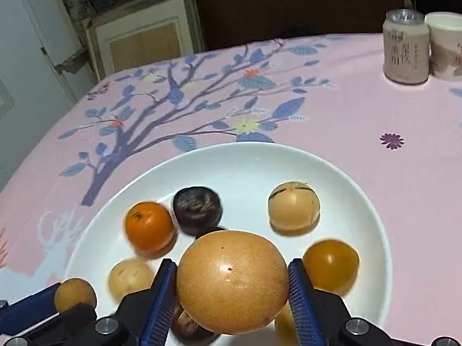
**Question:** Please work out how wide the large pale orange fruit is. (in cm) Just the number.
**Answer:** 4.1

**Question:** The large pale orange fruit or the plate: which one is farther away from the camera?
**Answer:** plate

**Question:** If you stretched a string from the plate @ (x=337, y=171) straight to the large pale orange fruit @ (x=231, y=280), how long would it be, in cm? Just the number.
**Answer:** 16.9

